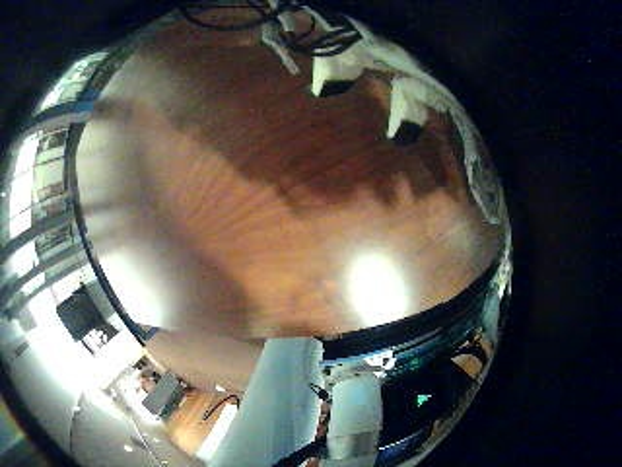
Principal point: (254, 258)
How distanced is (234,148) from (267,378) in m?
1.013

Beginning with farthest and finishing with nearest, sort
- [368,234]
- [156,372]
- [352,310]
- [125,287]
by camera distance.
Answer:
[156,372], [125,287], [352,310], [368,234]

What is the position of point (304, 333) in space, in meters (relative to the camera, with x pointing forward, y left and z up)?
(0.126, -0.049, -0.072)

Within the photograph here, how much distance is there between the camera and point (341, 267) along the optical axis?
0.299ft

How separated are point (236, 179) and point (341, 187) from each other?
0.068 metres

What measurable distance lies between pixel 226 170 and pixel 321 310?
0.130 metres

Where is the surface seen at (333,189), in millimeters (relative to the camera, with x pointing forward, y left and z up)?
(75, -48, 41)

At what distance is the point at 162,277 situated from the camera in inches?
6.62

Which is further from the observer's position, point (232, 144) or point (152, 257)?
point (152, 257)

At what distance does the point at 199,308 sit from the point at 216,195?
0.130m

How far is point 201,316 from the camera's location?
0.170 metres

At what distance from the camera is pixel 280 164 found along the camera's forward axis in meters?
0.079

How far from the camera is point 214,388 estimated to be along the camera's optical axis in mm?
2838

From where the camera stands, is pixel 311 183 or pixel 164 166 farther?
pixel 164 166

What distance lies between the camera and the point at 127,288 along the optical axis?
246 mm

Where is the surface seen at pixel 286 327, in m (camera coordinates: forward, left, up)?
(0.130, -0.032, -0.066)

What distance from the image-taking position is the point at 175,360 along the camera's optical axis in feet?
9.322

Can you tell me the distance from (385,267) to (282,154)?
102 mm

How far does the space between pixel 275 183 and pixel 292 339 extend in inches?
43.20

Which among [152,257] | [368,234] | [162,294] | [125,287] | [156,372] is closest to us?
[368,234]

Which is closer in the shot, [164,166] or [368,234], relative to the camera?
[368,234]

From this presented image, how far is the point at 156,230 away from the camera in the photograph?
139 mm

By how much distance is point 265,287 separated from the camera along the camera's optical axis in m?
0.119
